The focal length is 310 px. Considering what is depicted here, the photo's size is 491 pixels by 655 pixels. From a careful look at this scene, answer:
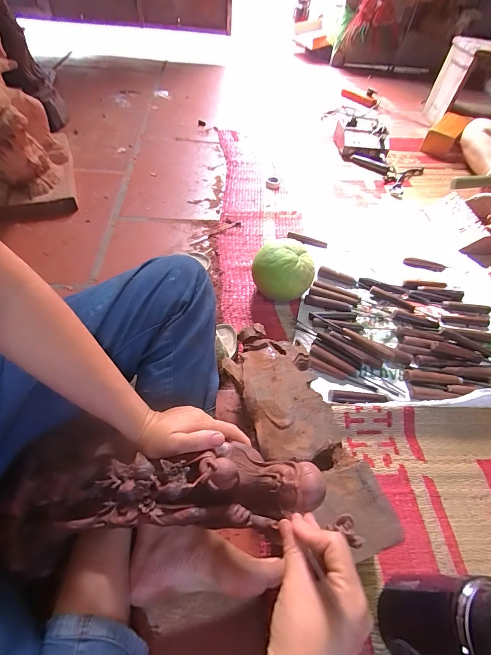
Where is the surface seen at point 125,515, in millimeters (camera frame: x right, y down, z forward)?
(-124, 194, 326)

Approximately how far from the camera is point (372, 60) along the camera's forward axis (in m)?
1.981

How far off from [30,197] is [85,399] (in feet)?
2.383

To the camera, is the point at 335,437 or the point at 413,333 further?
the point at 413,333

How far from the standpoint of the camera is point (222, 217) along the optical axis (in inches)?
34.97

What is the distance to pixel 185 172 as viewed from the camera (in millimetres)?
1032

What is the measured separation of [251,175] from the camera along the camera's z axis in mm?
1040

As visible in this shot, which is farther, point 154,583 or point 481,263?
point 481,263

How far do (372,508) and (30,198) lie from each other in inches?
39.31

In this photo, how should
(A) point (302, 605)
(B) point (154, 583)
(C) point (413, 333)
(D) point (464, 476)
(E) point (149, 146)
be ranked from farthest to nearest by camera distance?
1. (E) point (149, 146)
2. (C) point (413, 333)
3. (D) point (464, 476)
4. (B) point (154, 583)
5. (A) point (302, 605)

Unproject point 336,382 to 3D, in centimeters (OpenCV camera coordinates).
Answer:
(17.6, 10.5, 60.6)

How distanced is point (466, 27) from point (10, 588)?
292.9 centimetres

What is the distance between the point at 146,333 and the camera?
431mm

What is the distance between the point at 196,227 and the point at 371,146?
802 millimetres

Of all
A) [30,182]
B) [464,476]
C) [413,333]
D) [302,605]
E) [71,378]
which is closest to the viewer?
[302,605]

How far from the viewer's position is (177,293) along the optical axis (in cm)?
44.1

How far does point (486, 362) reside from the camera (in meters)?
0.646

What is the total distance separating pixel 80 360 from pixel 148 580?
276 millimetres

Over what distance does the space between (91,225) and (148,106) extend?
77.7 centimetres

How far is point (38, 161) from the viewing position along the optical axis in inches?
31.11

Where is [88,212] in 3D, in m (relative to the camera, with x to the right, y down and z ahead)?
(-0.431, -0.316, 0.855)

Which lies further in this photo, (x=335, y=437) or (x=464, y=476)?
(x=464, y=476)

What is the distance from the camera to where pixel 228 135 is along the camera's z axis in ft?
3.901
